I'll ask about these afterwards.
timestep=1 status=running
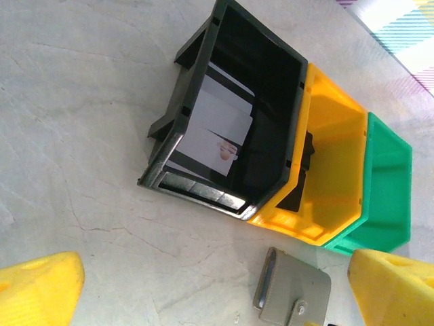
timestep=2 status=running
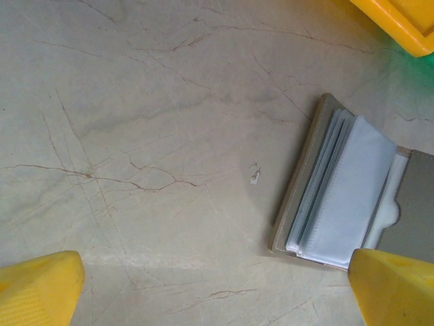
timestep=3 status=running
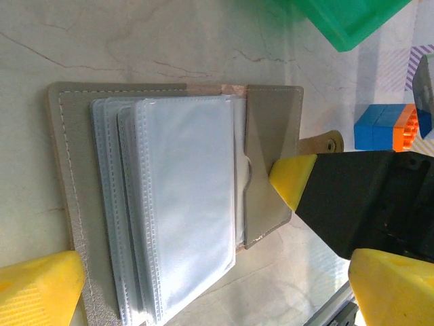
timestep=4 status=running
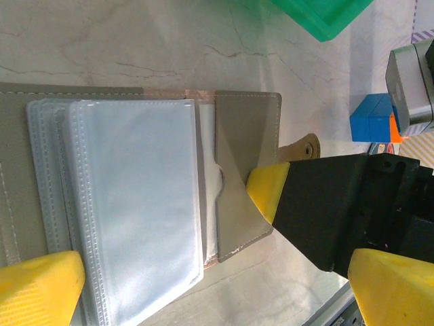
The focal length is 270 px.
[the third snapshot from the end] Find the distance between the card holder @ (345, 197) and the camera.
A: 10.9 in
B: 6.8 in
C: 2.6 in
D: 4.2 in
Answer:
B: 6.8 in
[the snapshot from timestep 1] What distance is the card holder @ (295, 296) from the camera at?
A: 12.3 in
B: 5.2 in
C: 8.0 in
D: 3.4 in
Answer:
A: 12.3 in
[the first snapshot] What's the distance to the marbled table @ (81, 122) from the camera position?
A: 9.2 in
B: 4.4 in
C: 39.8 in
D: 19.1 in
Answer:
A: 9.2 in
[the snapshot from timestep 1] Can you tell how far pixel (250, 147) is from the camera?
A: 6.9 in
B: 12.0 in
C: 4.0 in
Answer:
B: 12.0 in
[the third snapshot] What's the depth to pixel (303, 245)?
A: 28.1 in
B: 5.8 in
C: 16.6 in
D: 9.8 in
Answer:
D: 9.8 in
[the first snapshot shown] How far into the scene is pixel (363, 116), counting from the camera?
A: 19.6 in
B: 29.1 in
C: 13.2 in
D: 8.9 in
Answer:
C: 13.2 in
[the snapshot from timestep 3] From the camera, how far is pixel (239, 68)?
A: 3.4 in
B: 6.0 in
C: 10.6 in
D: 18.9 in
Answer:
B: 6.0 in
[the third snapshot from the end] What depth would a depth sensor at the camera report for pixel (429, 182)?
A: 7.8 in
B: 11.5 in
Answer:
A: 7.8 in
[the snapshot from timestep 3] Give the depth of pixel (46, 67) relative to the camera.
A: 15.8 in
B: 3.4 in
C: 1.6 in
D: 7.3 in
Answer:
B: 3.4 in
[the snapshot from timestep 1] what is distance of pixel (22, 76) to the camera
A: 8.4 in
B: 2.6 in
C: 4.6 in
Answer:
A: 8.4 in
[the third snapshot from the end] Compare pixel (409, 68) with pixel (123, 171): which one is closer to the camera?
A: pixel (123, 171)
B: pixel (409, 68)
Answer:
A: pixel (123, 171)
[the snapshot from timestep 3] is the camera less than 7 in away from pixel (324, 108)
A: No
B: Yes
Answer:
A: No
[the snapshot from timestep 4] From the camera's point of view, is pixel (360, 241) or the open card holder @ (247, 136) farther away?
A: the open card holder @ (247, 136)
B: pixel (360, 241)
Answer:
A: the open card holder @ (247, 136)
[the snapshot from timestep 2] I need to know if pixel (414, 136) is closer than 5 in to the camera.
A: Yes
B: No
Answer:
B: No
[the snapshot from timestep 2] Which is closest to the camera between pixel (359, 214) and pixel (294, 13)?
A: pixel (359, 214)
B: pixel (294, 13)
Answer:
B: pixel (294, 13)
